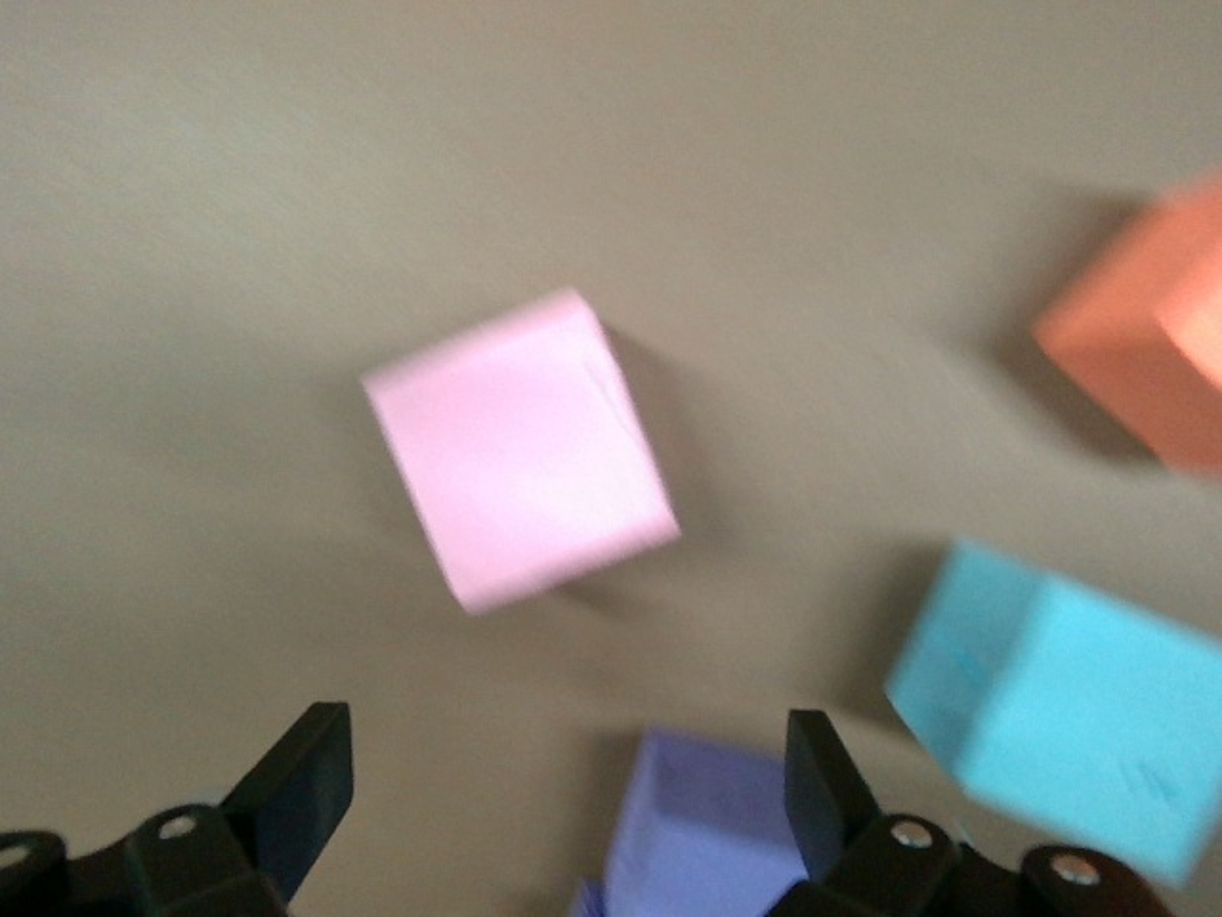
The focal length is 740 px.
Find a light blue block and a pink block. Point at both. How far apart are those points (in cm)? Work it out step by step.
Light blue block: at (1066, 702), depth ~ 18.4 cm
Pink block: at (520, 449), depth ~ 18.7 cm
Offset in the image plane ~ 15.1 cm
Depth offset = 18.7 - 18.4 = 0.3 cm
Distance = sqrt(offset in the image plane**2 + depth offset**2) = sqrt(15.1**2 + 0.3**2) = 15.1 cm
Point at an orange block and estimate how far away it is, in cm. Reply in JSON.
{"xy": [1135, 329], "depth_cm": 19.0}
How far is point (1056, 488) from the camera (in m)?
0.237
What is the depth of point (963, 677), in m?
0.216
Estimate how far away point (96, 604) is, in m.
0.260
